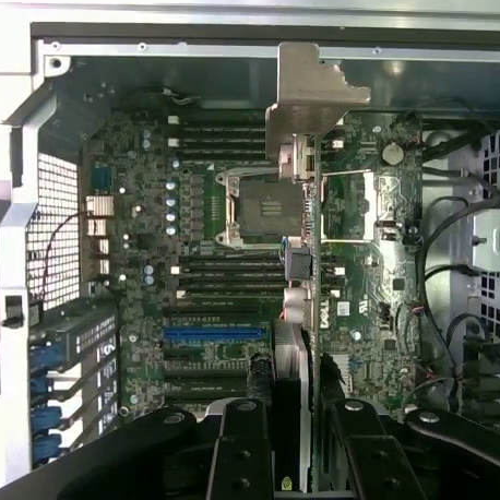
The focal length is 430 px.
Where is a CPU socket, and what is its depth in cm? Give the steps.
Location: (264, 204)
Edge pixels: (258, 249), (260, 167)
Span in pixels = sqrt((260 - 258)**2 + (249 - 167)**2) = 82 px
Physical span ~ 7.6 cm
Distance from the camera = focal length * physical span / span in pixels = 430 * 7.6 / 82 = 39.9 cm
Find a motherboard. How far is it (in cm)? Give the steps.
Location: (193, 213)
Edge pixels: (92, 264), (413, 254)
Span in pixels = sqrt((413 - 92)**2 + (264 - 254)**2) = 321 px
Physical span ~ 29.6 cm
Distance from the camera = focal length * physical span / span in pixels = 430 * 29.6 / 321 = 39.7 cm
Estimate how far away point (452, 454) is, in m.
0.091
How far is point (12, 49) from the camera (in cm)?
24.4
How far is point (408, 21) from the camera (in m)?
0.252
